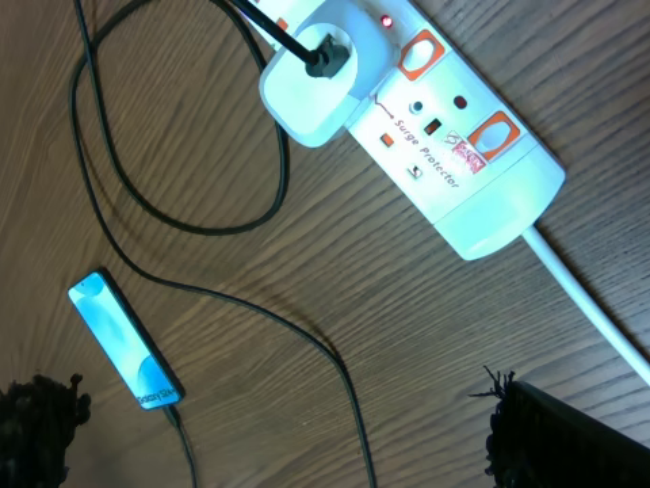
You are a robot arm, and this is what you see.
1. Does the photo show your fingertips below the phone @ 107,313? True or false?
true
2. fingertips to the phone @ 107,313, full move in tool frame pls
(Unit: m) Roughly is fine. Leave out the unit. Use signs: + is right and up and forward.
(-0.19, -0.18, 0.30)
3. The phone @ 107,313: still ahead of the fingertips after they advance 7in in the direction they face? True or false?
true
